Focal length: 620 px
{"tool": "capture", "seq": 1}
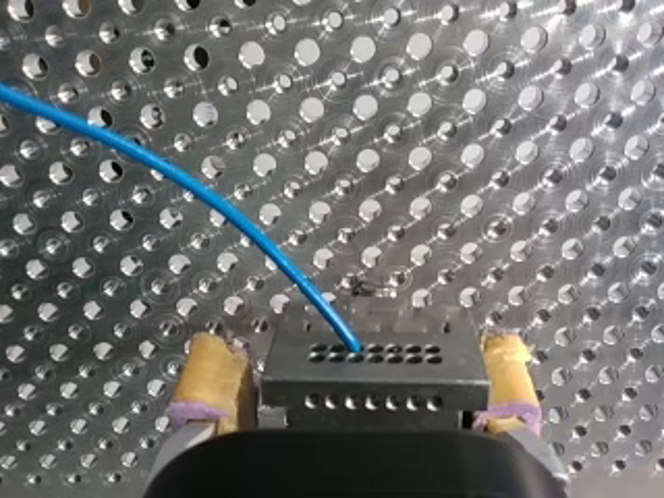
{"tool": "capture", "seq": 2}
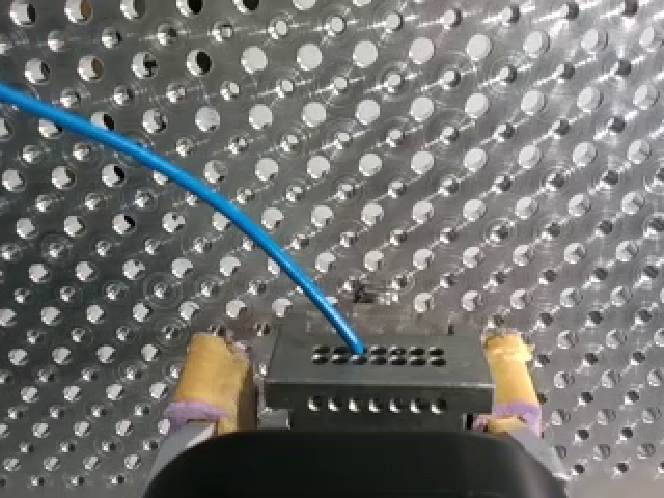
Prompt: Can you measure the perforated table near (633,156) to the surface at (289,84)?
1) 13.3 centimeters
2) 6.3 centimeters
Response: 1)

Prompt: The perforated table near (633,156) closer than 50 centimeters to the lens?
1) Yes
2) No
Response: 1)

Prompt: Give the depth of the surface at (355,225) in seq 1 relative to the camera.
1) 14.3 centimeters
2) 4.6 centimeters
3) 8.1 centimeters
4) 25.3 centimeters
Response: 4)

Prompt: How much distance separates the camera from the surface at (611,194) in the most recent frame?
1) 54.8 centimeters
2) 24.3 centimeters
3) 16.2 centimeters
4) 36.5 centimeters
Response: 2)

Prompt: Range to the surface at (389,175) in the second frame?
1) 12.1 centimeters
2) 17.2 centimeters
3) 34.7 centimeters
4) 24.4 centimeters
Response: 4)

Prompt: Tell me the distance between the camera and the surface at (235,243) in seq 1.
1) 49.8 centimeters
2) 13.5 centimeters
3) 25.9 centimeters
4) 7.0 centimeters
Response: 3)

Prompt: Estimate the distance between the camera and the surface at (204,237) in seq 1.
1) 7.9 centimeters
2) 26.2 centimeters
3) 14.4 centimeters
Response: 2)

